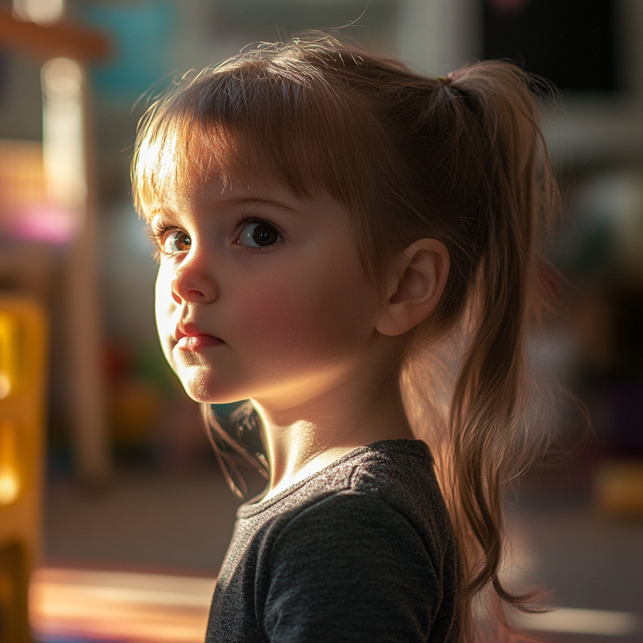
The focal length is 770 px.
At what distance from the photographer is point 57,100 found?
6.08 ft

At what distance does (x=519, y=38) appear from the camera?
2166mm

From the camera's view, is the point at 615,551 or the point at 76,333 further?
the point at 76,333

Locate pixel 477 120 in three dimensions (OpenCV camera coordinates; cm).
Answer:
(11, -14, 56)

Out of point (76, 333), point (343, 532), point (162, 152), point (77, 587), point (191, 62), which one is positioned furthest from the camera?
point (191, 62)

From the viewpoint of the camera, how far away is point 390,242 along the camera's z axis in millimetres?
521

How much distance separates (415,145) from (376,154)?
4cm

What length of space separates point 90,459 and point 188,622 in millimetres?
778

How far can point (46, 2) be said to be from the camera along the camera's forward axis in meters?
1.94

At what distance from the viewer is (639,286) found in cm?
213

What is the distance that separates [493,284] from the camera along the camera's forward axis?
1.84ft

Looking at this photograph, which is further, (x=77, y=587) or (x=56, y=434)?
(x=56, y=434)

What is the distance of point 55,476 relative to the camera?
1.99 metres

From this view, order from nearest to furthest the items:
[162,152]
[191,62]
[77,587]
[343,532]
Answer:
[343,532]
[162,152]
[77,587]
[191,62]

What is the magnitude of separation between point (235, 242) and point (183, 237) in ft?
0.25

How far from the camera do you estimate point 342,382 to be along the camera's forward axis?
541mm

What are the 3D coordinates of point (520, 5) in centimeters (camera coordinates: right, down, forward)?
(56, -89, 216)

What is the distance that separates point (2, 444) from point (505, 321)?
68 cm

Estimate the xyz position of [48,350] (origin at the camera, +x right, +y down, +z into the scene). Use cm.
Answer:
(-71, 8, 202)

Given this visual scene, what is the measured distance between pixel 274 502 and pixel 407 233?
0.21m

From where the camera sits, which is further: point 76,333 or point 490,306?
point 76,333

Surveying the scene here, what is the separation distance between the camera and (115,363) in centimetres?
213

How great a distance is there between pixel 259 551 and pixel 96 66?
2.05m
